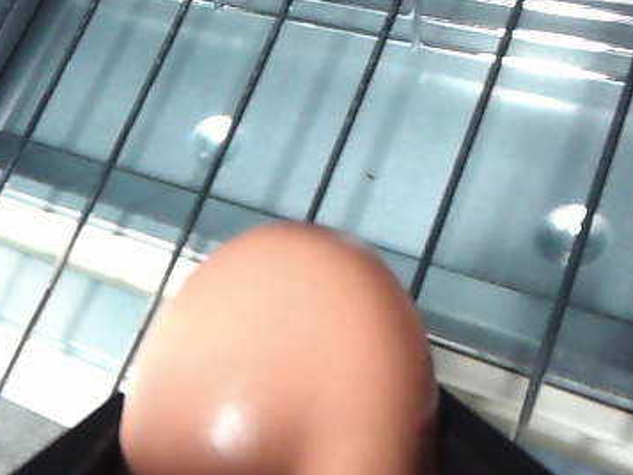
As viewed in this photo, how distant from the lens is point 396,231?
202 mm

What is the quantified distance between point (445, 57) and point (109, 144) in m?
0.100

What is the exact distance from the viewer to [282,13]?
0.206 meters

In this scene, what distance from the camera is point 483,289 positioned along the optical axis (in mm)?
185

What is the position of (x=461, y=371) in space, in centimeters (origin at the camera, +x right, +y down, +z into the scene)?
(3.0, 2.8, 16.8)

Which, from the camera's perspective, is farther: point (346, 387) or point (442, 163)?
point (442, 163)

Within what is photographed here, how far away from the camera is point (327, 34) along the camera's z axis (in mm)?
228

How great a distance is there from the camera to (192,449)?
0.295 feet

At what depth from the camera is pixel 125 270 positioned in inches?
7.84

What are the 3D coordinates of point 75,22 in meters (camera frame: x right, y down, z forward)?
(-0.077, -0.069, 0.251)

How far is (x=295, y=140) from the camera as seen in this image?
0.721 ft

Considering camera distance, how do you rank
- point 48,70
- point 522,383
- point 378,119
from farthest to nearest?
point 48,70, point 378,119, point 522,383

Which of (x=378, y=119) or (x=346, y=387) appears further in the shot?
(x=378, y=119)

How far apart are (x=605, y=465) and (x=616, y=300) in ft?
0.124

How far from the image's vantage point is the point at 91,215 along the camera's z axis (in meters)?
0.206

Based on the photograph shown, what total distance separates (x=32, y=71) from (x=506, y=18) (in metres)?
0.143

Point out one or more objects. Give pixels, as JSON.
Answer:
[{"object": "rack", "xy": [403, 31]}]

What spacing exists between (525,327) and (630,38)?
8.0 cm
